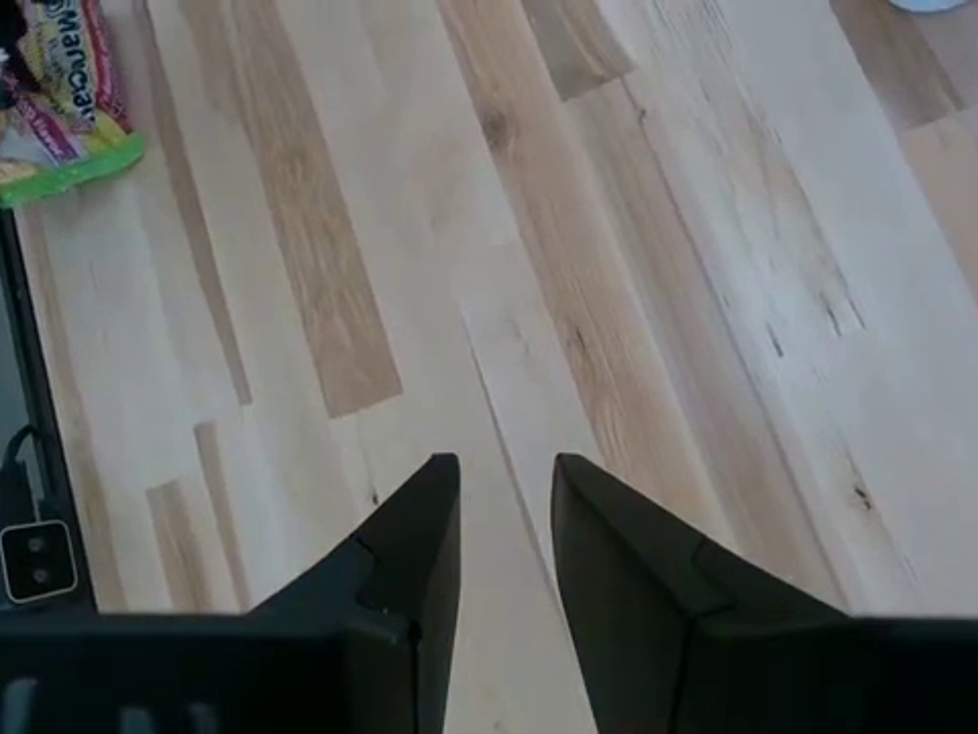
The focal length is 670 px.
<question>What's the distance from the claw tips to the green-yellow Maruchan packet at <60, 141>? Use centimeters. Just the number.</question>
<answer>41.9</answer>
